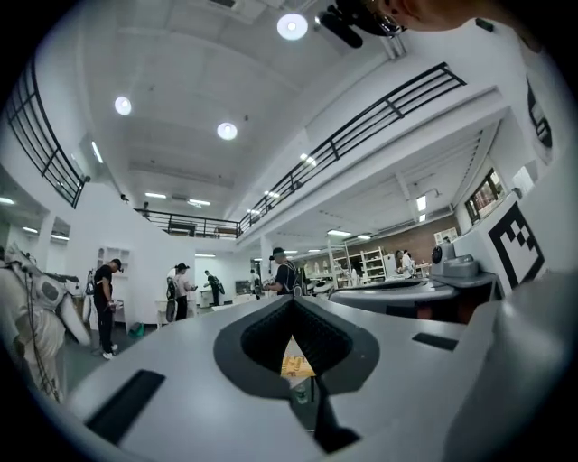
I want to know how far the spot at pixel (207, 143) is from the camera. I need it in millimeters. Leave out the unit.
3673
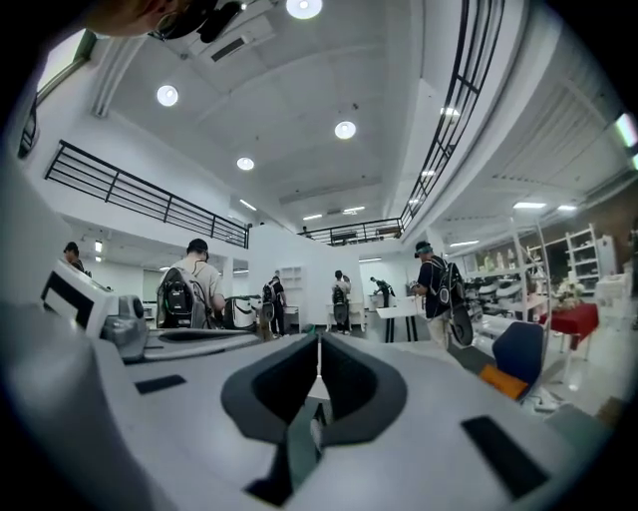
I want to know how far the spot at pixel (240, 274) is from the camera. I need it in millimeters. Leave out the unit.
5305
